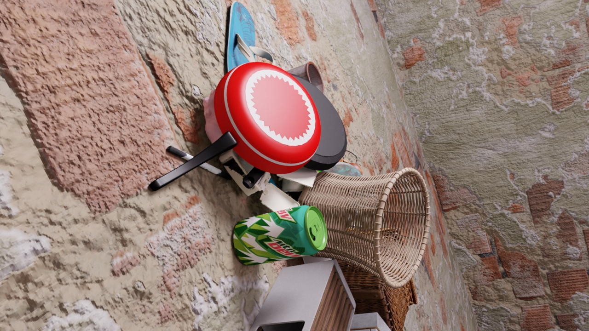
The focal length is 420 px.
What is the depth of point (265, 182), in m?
0.764
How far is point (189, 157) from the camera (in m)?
0.683
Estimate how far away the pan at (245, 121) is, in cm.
68.6
